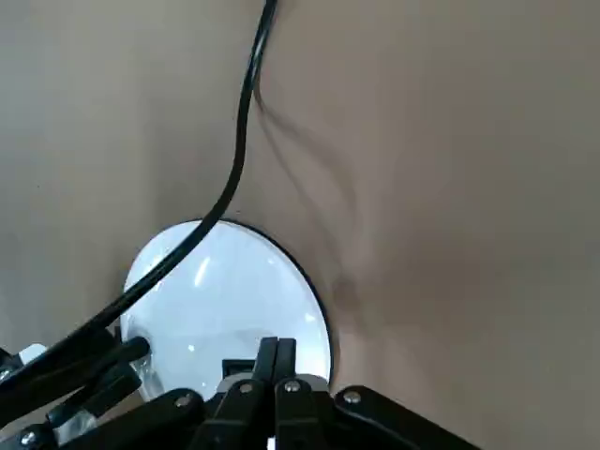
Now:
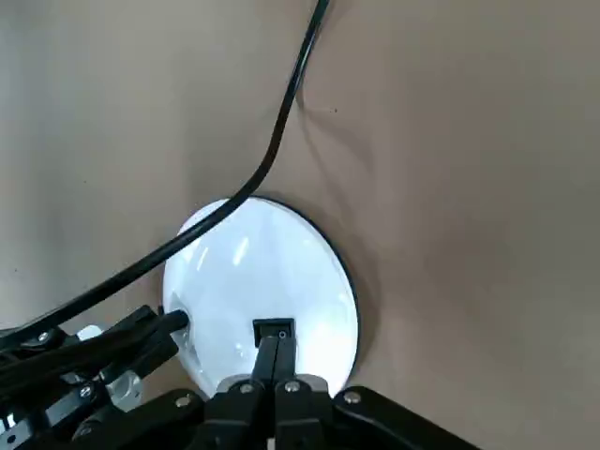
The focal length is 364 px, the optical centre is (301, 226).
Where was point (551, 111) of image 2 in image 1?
[517, 101]
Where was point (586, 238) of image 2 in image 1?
[559, 238]
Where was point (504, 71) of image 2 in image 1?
[467, 60]
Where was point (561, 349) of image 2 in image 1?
[538, 360]
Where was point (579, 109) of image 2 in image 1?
[546, 98]
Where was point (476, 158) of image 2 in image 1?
[441, 154]
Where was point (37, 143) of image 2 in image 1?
out of view
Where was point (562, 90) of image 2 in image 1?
[527, 79]
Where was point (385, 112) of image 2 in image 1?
[345, 108]
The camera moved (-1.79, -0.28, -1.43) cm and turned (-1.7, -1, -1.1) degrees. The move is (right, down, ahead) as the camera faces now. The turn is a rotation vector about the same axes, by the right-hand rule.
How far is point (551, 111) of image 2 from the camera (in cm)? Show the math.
Same point in image 1: (517, 101)
Lens distortion: small
Corrected for the turn = (517, 101) rotated by (1.7, 1, 1.1) degrees = (531, 92)
Disparity in x = 531 - 551 = -20 px
Pixels from centre = 531 - 301 = 230 px
Depth = (focal length * move right - pixels from centre * move ahead) / disparity = (364 * (-1.79) - 230 * (-1.43)) / (-20) = (-651.56 - (-328.9)) / (-20) = -322.66 / (-20) = 16.1 cm
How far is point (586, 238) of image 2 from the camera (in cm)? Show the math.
Same point in image 1: (559, 238)
Lens distortion: small
Corrected for the turn = (559, 238) rotated by (1.7, 1, 1.1) degrees = (568, 232)
Disparity in x = 568 - 586 = -18 px
Pixels from centre = 568 - 301 = 267 px
Depth = (focal length * move right - pixels from centre * move ahead) / disparity = (364 * (-1.79) - 267 * (-1.43)) / (-18) = (-651.56 - (-381.81)) / (-18) = -269.75 / (-18) = 15.0 cm
